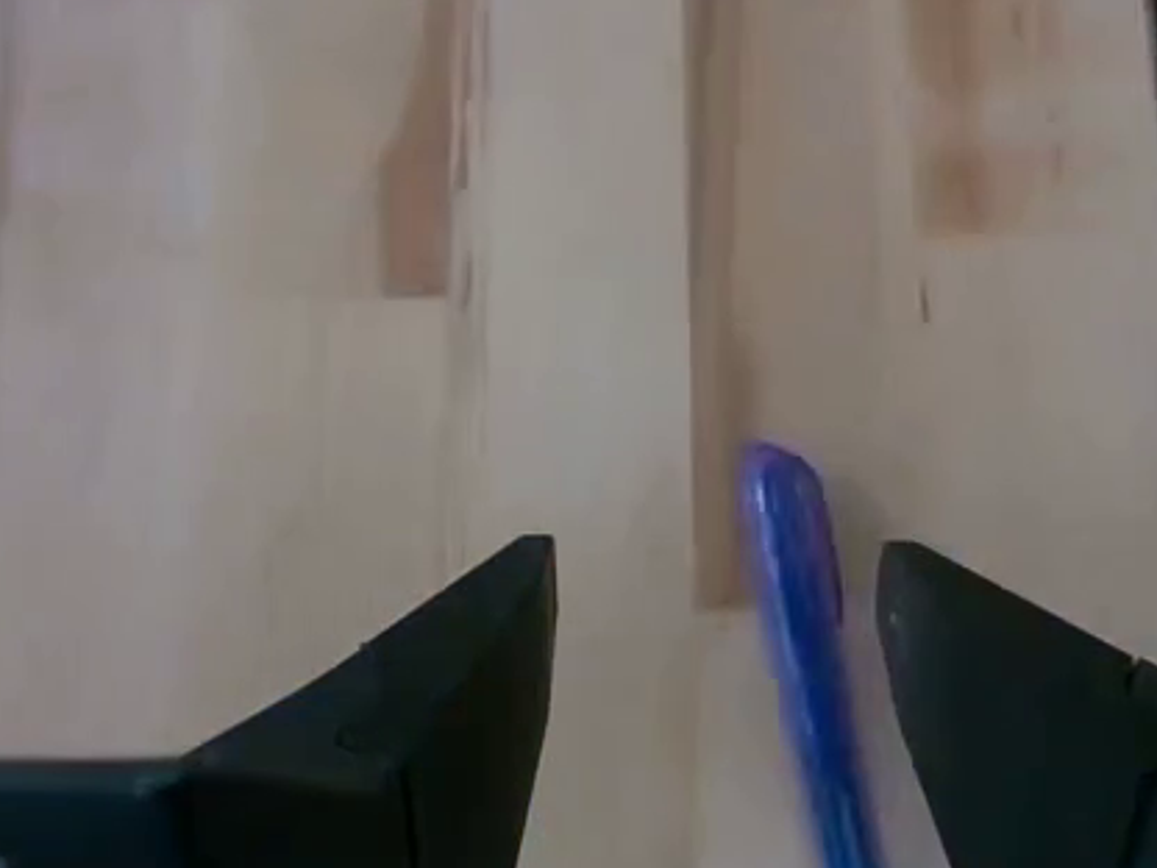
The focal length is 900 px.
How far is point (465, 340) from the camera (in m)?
0.160
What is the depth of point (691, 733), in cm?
15.1
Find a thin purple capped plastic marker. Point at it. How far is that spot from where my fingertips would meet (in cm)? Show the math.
Where the fingertips would meet: pixel (735, 589), depth ≈ 11.0 cm
Thin purple capped plastic marker: pixel (799, 630), depth ≈ 14.6 cm
Forward = object depth − fingertip depth = 14.6 − 11.0 = 3.6 cm
Right of the fingertips ≈ 1.4 cm
Down from the fingertips ≈ 1.3 cm
Distance = √(forward² + right² + down²) = √(3.6² + 1.4² + 1.3²) = 4.1 cm
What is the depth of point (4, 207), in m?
0.161
